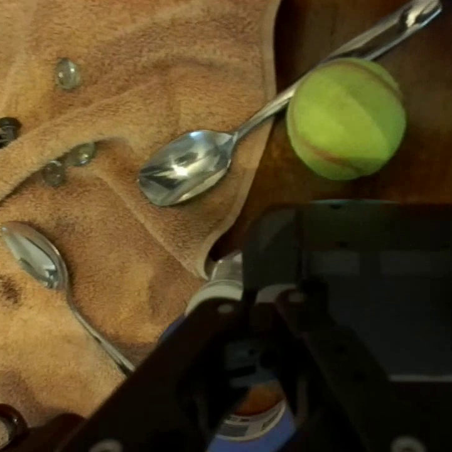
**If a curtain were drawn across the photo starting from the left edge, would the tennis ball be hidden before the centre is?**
No.

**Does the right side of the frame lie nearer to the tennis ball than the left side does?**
Yes.

